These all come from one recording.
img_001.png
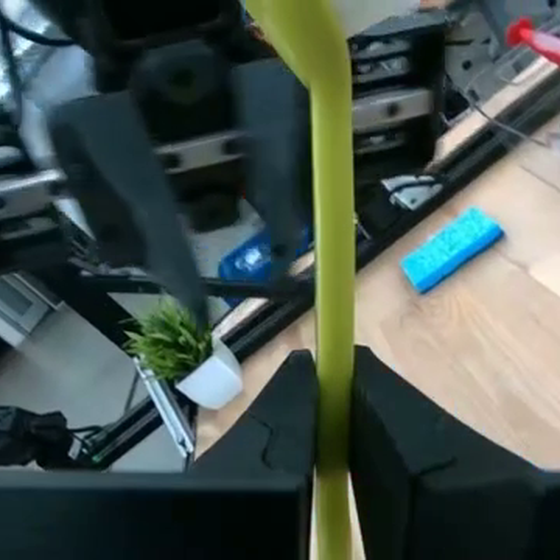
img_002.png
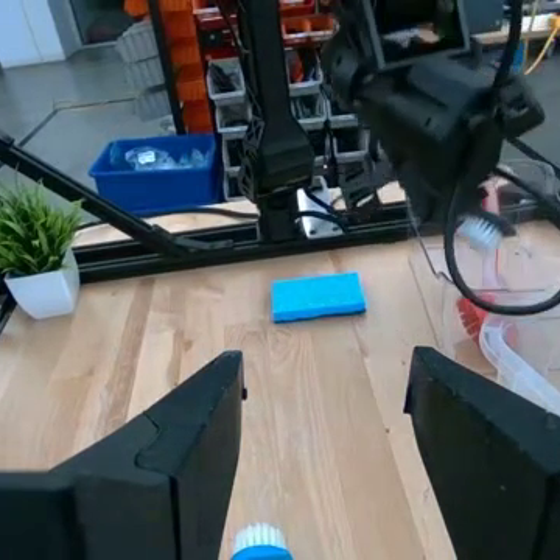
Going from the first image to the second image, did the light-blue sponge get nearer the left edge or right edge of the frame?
Left edge
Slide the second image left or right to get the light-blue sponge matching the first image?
Right
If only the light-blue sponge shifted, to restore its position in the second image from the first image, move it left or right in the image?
Left
